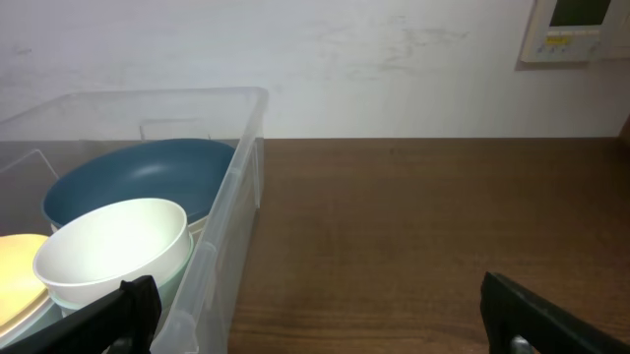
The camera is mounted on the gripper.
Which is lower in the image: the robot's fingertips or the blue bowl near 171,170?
The robot's fingertips.
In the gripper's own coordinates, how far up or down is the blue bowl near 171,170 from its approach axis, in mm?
101 mm down.
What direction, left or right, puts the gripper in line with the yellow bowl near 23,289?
Left.
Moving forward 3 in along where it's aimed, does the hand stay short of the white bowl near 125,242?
Yes.
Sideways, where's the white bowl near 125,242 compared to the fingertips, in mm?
122 mm to the left.
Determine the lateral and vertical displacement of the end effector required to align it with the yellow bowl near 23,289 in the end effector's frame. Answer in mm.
207 mm to the left / 97 mm down.
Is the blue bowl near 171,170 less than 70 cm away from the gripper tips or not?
Yes.
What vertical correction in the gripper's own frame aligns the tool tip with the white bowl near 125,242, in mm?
54 mm down.
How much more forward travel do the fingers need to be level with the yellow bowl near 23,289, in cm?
9.8 cm.
